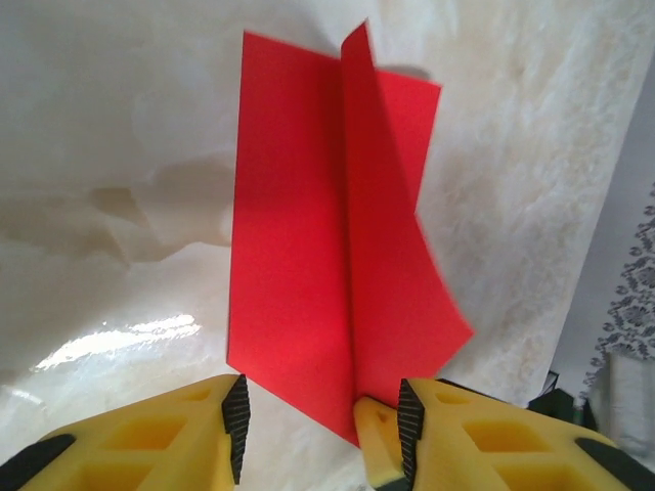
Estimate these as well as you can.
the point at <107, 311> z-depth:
4 inches
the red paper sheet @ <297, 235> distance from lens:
6 inches
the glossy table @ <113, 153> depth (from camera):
4 inches
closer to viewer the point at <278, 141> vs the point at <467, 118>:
the point at <278, 141>
